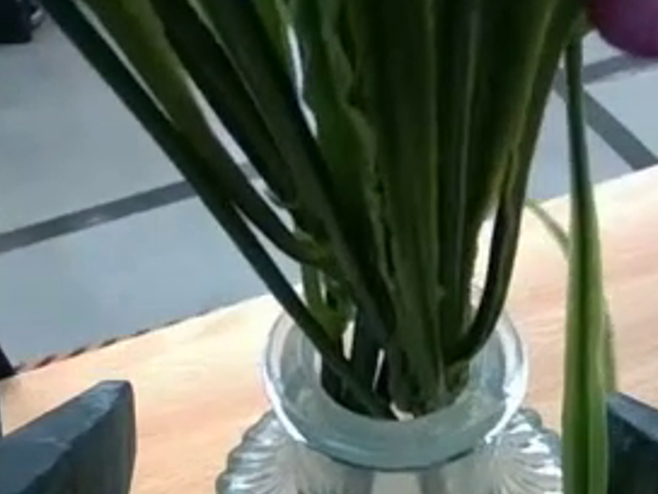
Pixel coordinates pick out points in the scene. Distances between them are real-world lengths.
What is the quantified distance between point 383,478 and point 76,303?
170.1 cm

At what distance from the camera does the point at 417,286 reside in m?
0.08

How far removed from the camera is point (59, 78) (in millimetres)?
2415

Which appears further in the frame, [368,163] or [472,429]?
[472,429]

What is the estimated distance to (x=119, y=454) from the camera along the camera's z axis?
94 mm

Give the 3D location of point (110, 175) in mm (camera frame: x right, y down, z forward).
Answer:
(-572, -184, 2029)

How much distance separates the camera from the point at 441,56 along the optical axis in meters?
0.06

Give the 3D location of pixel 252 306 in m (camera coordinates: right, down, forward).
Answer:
(-0.026, 0.020, 0.267)

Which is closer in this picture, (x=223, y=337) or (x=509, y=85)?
(x=509, y=85)

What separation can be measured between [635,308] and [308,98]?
0.700ft

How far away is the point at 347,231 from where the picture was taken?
0.242 ft

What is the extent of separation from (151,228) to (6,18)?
1.16 metres

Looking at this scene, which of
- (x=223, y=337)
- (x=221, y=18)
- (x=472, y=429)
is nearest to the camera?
(x=221, y=18)

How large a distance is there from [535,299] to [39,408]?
0.16 metres

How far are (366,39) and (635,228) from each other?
0.24 metres

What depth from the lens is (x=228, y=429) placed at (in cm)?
22.9

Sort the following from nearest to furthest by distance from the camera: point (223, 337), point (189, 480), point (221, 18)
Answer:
point (221, 18)
point (189, 480)
point (223, 337)

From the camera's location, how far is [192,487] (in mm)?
215

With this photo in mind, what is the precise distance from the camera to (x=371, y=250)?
7.6 centimetres

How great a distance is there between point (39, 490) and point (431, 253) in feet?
0.14

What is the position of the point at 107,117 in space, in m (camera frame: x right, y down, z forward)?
(-0.634, -0.367, 2.232)

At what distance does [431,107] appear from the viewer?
0.06 m
